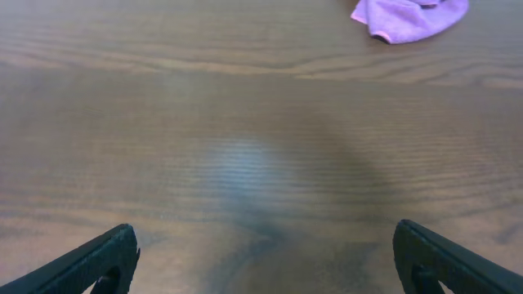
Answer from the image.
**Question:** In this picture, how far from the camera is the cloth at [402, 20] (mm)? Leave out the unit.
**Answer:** 343

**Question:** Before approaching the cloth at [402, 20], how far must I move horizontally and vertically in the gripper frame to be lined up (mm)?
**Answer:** 185 to the right / 77 up

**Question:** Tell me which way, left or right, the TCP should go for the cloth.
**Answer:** right

